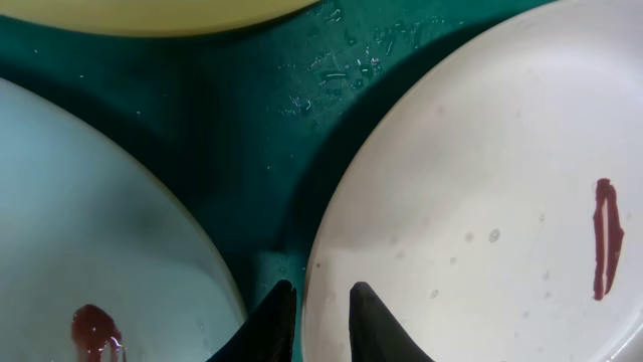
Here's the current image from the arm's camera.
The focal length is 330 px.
Tell me the distance from the viewpoint to point (261, 41). Give it in metres.

0.094 metres

Which has more distance from the camera: point (615, 256) or point (323, 50)?

point (615, 256)

I need the actual distance from point (323, 50) to point (137, 98), not the on-screen one. Give it in metres.

0.055 metres

farther from camera: point (360, 307) than point (206, 287)? Reply YES or NO.

NO

How far would I have to move to get from point (615, 256) to point (206, 287) in a straight line in metres?

0.164 metres

